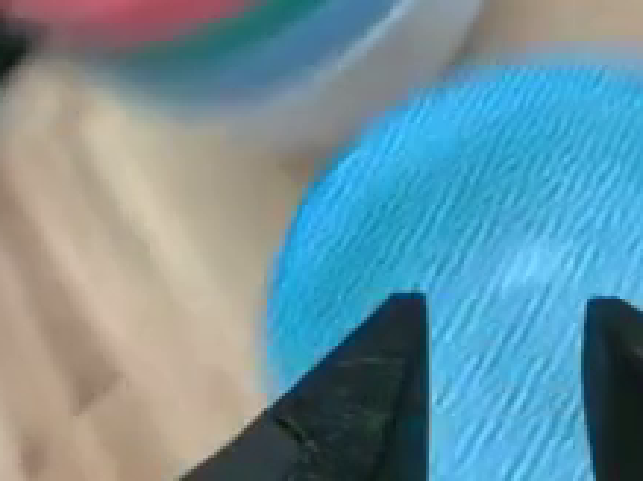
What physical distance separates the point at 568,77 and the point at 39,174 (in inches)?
20.14

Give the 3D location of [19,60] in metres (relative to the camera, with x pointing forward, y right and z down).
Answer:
(0.740, -0.228, -0.138)

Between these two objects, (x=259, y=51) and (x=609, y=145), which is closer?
(x=609, y=145)

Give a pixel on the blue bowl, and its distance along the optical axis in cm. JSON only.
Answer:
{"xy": [541, 277], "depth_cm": 21.8}

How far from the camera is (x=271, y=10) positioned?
0.849 feet

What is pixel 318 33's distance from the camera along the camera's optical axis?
27.0cm

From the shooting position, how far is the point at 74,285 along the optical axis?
24.15 inches

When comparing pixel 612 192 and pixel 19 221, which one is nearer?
pixel 612 192

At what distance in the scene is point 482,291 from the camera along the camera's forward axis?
223 mm

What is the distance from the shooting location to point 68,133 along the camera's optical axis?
0.679 metres

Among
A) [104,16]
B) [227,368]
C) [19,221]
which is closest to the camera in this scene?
[104,16]

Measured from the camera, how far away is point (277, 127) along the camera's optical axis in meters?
0.309

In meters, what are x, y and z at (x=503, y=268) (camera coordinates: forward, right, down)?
(0.224, 0.044, 0.006)

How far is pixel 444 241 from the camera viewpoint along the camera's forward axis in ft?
0.764

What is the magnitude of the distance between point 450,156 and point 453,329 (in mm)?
45

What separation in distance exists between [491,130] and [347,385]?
0.165 m

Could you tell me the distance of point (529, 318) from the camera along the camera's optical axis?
0.701ft

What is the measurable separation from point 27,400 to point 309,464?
21.89 inches
